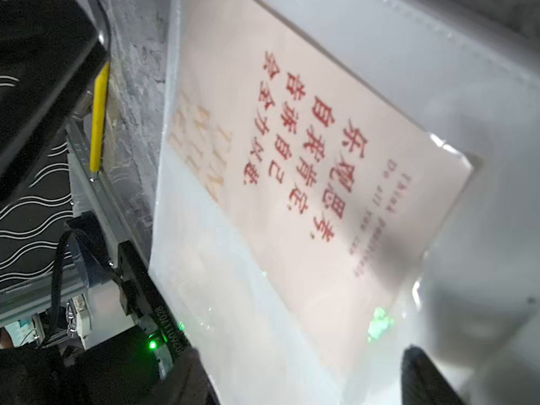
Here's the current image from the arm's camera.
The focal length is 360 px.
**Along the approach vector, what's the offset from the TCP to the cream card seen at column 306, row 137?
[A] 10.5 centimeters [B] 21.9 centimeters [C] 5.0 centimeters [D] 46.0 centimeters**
[C]

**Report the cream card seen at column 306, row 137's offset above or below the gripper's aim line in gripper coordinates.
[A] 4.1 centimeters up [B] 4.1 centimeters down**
[A]

